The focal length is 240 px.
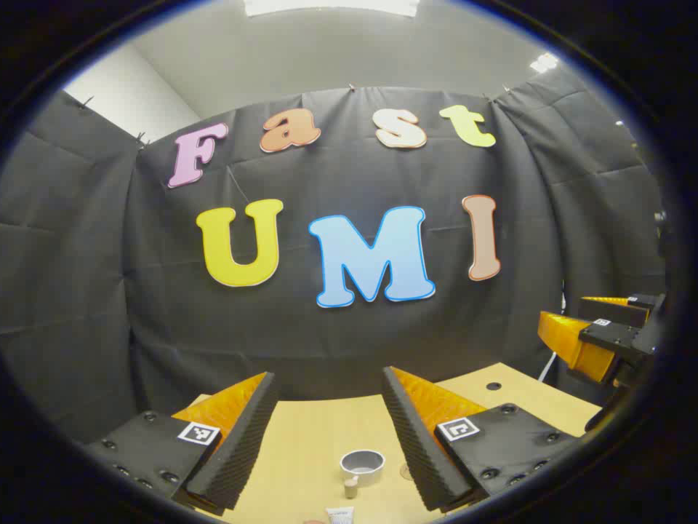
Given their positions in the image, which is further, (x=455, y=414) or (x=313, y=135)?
(x=313, y=135)

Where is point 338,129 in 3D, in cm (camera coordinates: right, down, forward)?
(-3.1, -64.4, 85.1)

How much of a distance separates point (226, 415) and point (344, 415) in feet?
2.146

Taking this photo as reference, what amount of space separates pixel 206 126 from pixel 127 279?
935mm

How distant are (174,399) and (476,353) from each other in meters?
1.407

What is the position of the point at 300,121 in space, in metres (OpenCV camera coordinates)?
(-0.196, -0.706, 0.840)

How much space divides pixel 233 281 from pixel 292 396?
563 mm

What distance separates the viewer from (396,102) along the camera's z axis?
895mm

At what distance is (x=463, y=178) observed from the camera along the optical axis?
84.9cm

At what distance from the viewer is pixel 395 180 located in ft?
2.765

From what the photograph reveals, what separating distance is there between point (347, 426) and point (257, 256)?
2.312 feet

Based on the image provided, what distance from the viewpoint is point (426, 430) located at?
0.208 ft

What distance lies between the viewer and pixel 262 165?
812 millimetres

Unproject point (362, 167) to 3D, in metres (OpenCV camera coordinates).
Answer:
(0.059, -0.416, 0.839)

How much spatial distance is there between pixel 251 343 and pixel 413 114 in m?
1.352

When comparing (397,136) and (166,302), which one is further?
(397,136)

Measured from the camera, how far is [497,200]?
0.846m

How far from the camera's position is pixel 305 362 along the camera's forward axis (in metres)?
0.775

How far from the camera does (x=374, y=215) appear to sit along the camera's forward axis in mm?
828

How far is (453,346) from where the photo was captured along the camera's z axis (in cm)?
80.7
